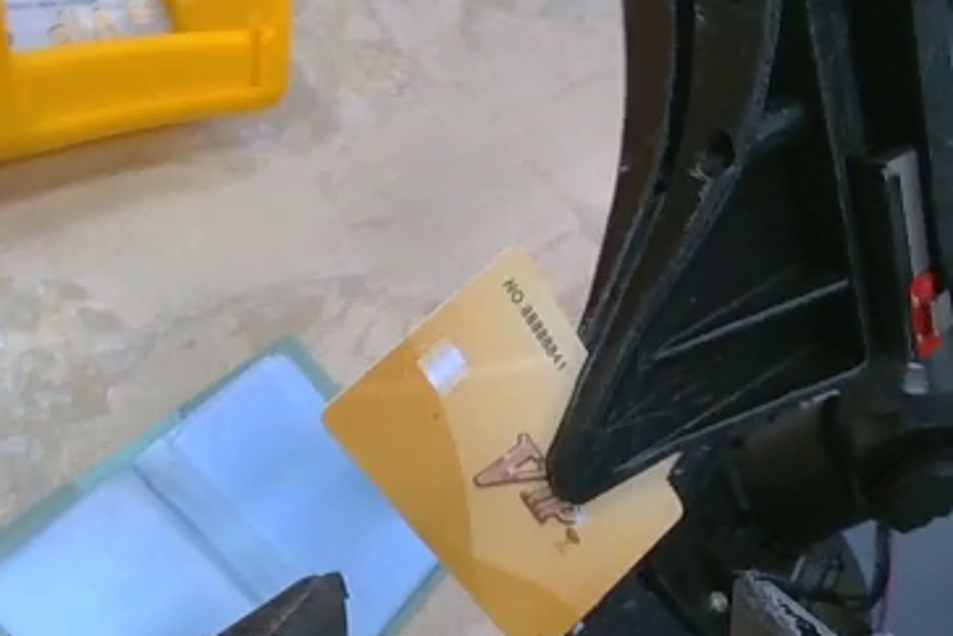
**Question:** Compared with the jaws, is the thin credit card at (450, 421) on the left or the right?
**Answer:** Left

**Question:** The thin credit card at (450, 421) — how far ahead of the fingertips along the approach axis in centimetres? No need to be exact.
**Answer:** 6 centimetres

